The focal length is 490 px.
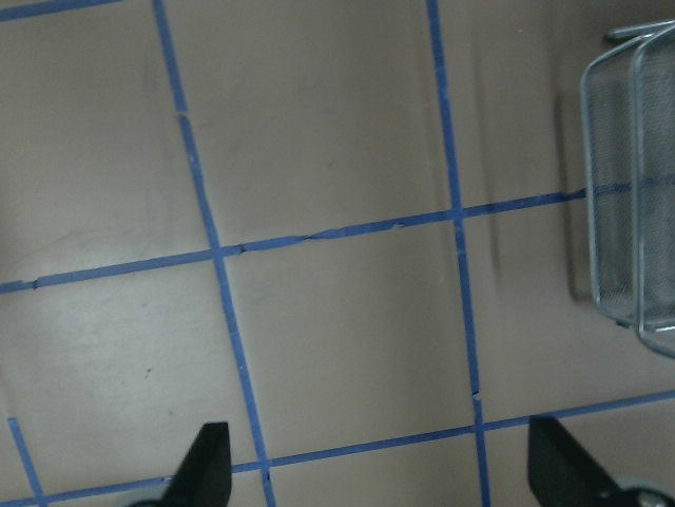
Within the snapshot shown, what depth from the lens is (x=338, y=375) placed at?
0.51m

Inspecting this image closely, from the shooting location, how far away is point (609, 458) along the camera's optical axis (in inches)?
21.88

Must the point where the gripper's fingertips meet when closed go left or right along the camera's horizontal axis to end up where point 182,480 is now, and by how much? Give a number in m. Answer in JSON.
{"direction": "left", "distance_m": 0.048}

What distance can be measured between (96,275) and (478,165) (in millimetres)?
383

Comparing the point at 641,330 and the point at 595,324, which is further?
the point at 595,324

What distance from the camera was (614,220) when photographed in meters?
0.48

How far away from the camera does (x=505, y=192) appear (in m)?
0.48

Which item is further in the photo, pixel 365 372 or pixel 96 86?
pixel 365 372

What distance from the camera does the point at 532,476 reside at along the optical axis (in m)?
0.14

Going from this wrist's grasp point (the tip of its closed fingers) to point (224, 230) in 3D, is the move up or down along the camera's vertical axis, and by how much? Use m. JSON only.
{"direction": "up", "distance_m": 0.080}

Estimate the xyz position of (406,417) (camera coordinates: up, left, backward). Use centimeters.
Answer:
(-17.7, -7.2, -53.0)

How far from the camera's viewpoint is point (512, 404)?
0.53 m

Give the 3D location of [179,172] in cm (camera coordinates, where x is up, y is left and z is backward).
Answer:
(7.5, 14.9, -45.7)

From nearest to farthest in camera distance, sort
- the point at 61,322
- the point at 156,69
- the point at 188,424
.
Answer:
the point at 156,69, the point at 61,322, the point at 188,424

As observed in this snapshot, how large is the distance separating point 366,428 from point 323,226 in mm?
226

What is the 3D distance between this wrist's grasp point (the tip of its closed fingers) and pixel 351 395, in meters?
0.37

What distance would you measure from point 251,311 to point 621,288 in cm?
37.3

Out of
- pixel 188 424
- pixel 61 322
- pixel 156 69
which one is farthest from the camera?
pixel 188 424

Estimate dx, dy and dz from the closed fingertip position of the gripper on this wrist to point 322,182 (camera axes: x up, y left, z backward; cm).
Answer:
(12.5, 2.8, -30.6)

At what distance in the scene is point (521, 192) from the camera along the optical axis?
1.570 feet

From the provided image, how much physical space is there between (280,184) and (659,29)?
37.4 centimetres

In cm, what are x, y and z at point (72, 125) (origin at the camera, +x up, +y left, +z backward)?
(11.6, 24.2, -44.2)

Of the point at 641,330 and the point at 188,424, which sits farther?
the point at 188,424

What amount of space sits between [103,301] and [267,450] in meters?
0.23

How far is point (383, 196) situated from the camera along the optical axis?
472mm

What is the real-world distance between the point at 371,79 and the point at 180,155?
0.619 feet

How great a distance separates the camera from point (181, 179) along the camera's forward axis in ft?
1.50
